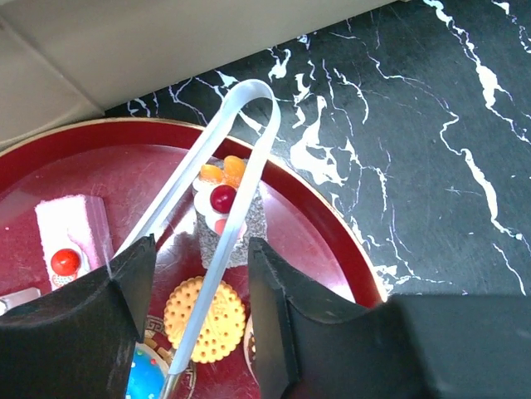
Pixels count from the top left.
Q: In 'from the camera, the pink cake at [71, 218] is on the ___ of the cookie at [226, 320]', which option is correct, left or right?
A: Left
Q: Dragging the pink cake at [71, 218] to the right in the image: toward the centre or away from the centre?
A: Toward the centre
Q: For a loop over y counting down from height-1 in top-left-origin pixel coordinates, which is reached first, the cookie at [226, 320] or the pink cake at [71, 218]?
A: The cookie
